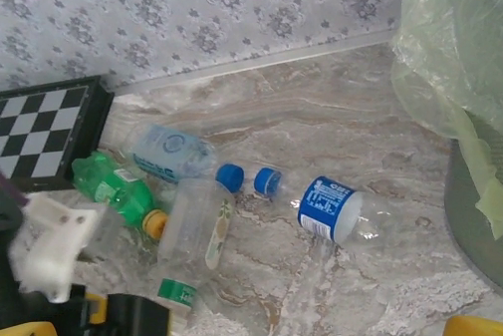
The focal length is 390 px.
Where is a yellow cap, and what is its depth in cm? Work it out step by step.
Position in the image: (155, 220)
Edge pixels: (148, 236), (160, 211)
Apparent size = √((160 - 148)² + (236 - 211)²) = 28 px
Actual size ≈ 3.1 cm
Distance from the camera = focal length × actual size / apparent size = 390 × 3.1 / 28 = 43.2 cm
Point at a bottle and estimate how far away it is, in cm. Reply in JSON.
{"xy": [350, 217], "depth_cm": 36.9}
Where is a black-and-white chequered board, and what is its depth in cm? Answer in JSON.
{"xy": [38, 128], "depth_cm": 58.4}
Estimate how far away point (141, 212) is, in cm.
45.2
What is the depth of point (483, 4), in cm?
14.5
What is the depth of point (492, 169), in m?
0.201
